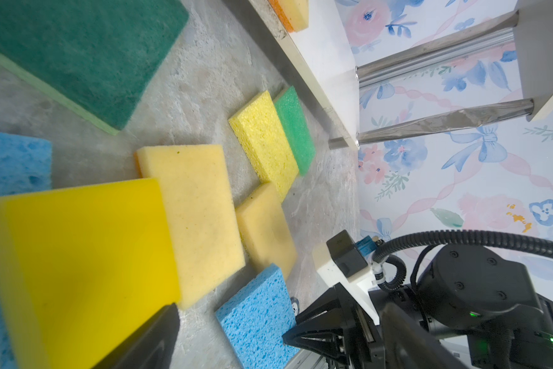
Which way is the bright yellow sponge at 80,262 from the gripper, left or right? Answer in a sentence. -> Relative to my fingers, the bright yellow sponge at 80,262 is on my left.
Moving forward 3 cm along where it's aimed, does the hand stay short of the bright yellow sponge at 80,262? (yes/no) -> No.
